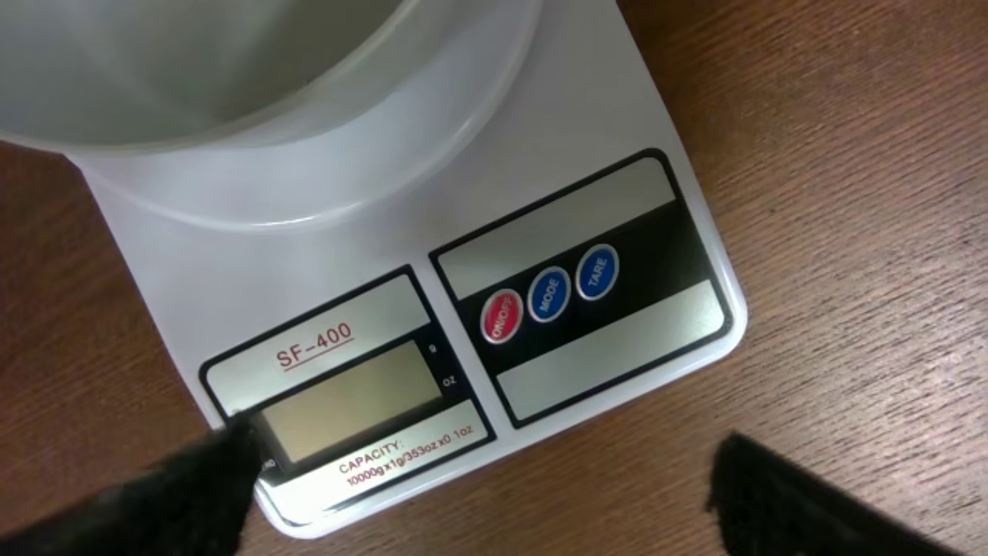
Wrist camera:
<question>Tell me how much farther the gripper must advance to line up with the scale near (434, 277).
A. 11 millimeters B. 52 millimeters C. 5 millimeters D. 24 millimeters</question>
<answer>B</answer>
<question>Left of the end effector or right of it, where's the scale?
A. left B. right</question>
<answer>A</answer>
<question>wrist view, how much up or down to line the jaws with the scale? I need it in millimeters.</question>
<answer>up by 12 millimeters</answer>
